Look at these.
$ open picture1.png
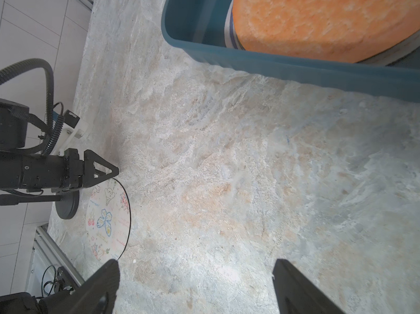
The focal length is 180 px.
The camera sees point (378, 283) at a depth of 181 mm.
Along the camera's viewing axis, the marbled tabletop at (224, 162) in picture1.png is 273 mm out.
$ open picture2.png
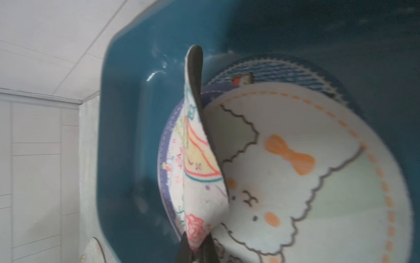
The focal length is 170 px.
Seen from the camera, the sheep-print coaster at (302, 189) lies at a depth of 125 mm.
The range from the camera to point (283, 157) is 134 mm.
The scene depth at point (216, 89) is 181 mm.
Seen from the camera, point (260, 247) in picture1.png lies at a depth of 234 mm.
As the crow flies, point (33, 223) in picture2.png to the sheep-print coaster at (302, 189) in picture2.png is 818 mm.
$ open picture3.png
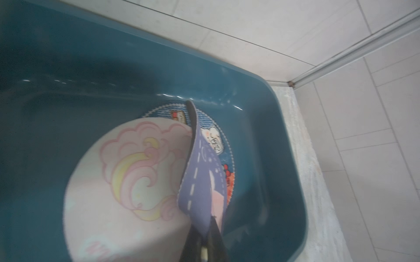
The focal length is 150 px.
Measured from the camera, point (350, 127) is 455 mm away.
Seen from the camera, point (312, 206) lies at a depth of 377 mm.
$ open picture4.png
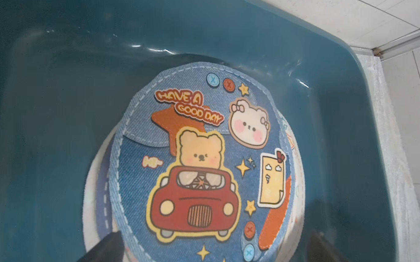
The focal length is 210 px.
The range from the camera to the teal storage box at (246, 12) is 157 mm.
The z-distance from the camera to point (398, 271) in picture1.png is 177 mm.
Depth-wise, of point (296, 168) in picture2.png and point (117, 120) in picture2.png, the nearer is point (296, 168) in picture2.png.
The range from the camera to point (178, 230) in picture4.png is 146 mm.
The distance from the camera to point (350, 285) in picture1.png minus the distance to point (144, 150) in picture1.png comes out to -171 mm.
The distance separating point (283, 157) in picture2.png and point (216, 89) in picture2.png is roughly 91 mm.
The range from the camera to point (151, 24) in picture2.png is 156 mm.
